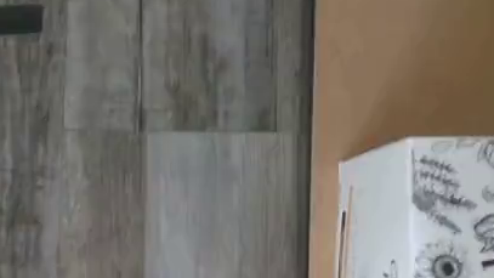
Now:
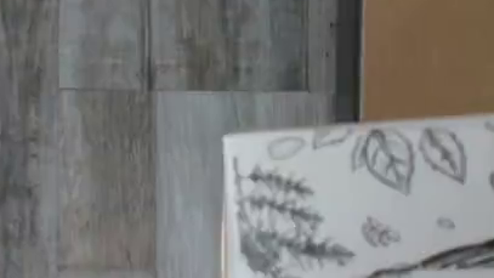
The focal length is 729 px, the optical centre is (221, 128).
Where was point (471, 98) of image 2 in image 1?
[404, 133]
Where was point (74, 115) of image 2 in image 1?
[76, 152]
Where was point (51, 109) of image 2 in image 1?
[56, 147]
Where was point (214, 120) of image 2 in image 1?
[195, 157]
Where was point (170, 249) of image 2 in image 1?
[156, 270]
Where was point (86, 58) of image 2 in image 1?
[87, 103]
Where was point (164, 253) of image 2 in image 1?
[151, 273]
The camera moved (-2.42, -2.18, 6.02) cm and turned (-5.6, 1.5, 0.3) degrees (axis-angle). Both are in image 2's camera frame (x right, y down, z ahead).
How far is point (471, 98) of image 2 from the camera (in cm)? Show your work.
Same point in image 1: (404, 133)
Lens distortion: small
Without the rotation = (404, 133) rotated by (5.6, -1.5, -0.3) degrees = (384, 61)
Shift in x = 384 - 471 = -87 px
Pixels from centre = 384 - 221 = 163 px
Depth = (focal length * move right - pixels from centre * move ahead) / shift = (729 * (-2.42) - 163 * 6.02) / (-87) = (-1764.18 - 981.26) / (-87) = -2745.44 / (-87) = 31.6 cm
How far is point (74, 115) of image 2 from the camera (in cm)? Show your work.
Same point in image 1: (76, 152)
Lens distortion: small
Without the rotation = (76, 152) rotated by (5.6, -1.5, -0.3) degrees = (56, 81)
Shift in y = 81 - 115 = -34 px
Pixels from centre = 81 - 128 = -47 px
Depth = (focal length * move down - pixels from centre * move ahead) / shift = (729 * (-2.18) - (-47) * 6.02) / (-34) = (-1589.22 - (-282.94)) / (-34) = -1306.28 / (-34) = 38.4 cm
